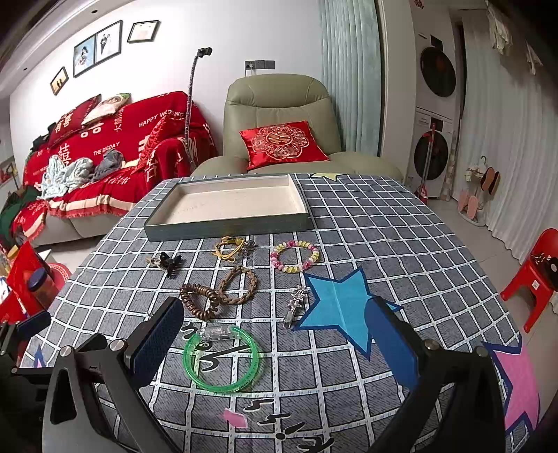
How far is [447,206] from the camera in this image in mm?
1690

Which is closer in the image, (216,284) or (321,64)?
(216,284)

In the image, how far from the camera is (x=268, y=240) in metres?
0.347

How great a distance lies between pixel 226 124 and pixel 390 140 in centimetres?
108.1

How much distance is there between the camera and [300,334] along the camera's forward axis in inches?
8.20

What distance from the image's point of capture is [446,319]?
0.194 metres

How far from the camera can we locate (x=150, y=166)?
910 millimetres

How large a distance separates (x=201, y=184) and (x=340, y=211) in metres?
0.340

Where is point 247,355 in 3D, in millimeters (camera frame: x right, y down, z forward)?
(-26, 117, 189)

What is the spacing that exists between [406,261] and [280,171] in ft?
2.374

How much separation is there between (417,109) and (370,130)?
71.0cm

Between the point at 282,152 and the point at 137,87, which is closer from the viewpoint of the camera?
the point at 282,152

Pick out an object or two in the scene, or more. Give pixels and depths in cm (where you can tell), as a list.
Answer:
- pastel beaded bracelet [295, 256]
- tangled yellow cord bracelet [228, 248]
- brown spiral hair tie [199, 301]
- translucent green plastic bangle [221, 359]
- silver star-tipped hair clip [295, 305]: 23.3 cm
- braided tan rope bracelet [239, 285]

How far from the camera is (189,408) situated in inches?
5.41

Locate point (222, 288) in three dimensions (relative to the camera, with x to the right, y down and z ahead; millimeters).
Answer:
(-63, 63, 259)

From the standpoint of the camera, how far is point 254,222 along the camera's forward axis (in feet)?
1.129

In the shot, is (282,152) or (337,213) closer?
(337,213)

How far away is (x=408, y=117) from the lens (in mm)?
1040
